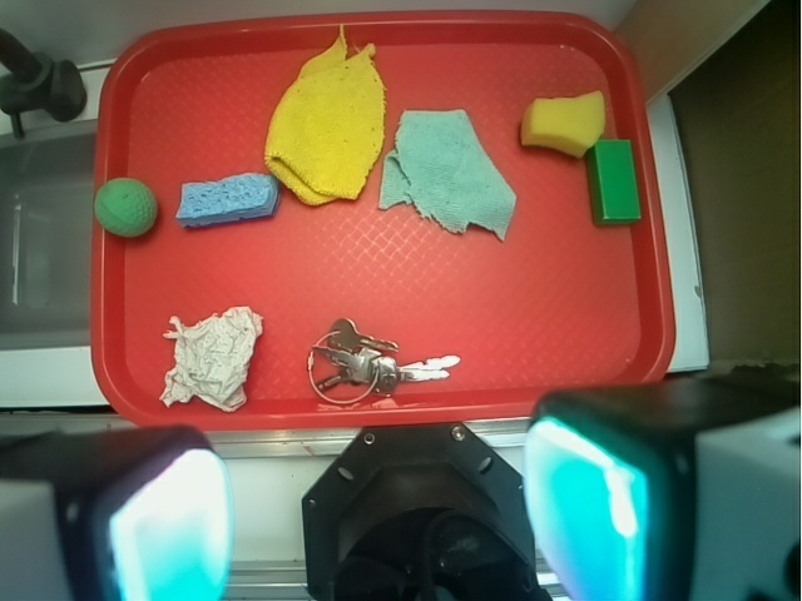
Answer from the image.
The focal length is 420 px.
Figure out the length of the green block. No need to be exact. 6cm
Looking at this picture, how long is the blue sponge located at (226, 199)? No need to be exact. 7cm
2cm: is the green ball wider than that? Answer yes or no. yes
Which is nearer in depth, the red tray or the crumpled paper towel? the crumpled paper towel
Depth reading at the yellow sponge located at (563, 124)? No need to be exact. 28cm
